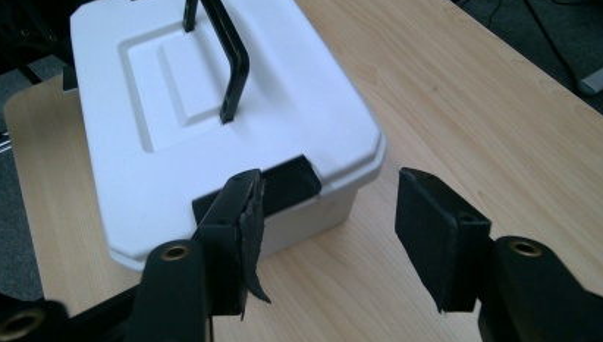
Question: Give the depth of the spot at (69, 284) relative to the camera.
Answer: 0.310 m.

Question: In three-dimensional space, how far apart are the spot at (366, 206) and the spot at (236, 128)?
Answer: 0.176 m.

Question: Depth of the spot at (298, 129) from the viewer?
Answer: 0.197 m.

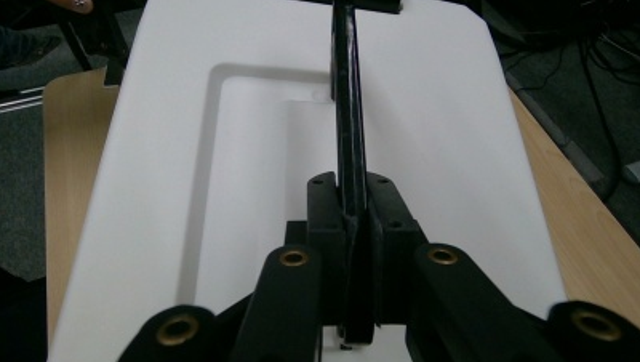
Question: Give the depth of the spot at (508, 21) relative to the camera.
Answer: 1.570 m.

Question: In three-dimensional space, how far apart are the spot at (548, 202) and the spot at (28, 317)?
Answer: 0.650 m.

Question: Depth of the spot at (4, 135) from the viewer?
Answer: 1.192 m.

